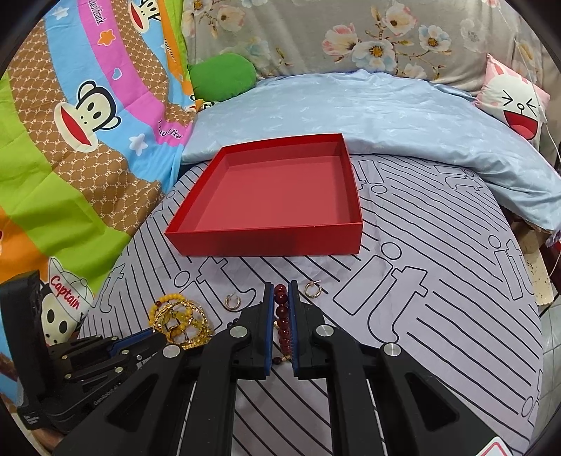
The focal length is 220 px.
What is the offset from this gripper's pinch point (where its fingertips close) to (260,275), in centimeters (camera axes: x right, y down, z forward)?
(-2.5, 0.8, 11.7)

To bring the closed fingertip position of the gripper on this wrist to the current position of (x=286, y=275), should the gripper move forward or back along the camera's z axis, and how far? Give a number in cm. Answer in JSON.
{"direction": "forward", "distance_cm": 11.0}

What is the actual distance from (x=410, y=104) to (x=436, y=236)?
53.2cm

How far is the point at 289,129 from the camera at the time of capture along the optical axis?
0.439 metres

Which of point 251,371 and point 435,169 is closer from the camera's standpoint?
point 251,371

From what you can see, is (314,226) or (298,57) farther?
(298,57)

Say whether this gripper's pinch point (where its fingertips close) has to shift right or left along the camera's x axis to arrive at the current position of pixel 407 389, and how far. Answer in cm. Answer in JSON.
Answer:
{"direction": "right", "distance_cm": 3.7}

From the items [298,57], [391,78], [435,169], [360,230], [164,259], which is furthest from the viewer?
[298,57]

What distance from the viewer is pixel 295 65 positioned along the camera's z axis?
33.44 inches

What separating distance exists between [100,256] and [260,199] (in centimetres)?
33.0

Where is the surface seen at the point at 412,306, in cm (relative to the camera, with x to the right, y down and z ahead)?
(13.2, 7.1, 18.2)

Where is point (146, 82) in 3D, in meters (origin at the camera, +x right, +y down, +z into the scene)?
(-0.427, -0.485, 0.453)

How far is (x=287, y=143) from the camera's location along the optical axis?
1.264ft

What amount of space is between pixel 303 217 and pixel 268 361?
9.45 inches

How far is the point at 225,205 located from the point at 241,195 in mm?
32

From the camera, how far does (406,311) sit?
0.182 m

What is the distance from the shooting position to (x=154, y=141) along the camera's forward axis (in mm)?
480

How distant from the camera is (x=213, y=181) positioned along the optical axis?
1.240ft

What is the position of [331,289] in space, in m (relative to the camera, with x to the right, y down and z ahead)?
(0.052, 0.055, 0.218)

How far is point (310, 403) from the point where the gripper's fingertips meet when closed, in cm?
11.2

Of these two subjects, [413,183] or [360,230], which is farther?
[413,183]

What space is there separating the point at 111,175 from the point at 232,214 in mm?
305

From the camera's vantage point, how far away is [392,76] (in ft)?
2.413

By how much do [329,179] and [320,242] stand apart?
0.518ft

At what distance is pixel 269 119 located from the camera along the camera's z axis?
50.5 cm

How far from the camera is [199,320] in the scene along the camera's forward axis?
219 millimetres

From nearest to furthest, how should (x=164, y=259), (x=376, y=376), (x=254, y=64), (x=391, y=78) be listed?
(x=376, y=376), (x=164, y=259), (x=391, y=78), (x=254, y=64)
